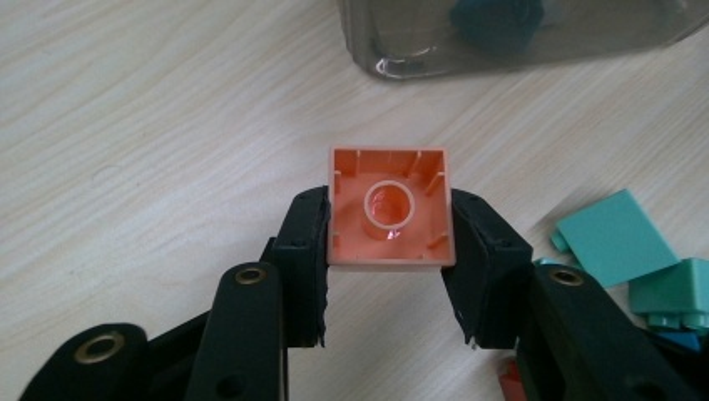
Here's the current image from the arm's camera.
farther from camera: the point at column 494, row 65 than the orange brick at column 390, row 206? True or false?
True

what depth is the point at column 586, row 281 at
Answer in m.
Around 0.069 m

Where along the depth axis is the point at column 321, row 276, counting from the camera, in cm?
Around 8.3 cm

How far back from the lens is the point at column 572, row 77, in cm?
Around 19.5 cm

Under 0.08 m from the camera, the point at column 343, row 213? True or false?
False

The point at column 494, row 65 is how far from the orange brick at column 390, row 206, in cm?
Around 12.7 cm

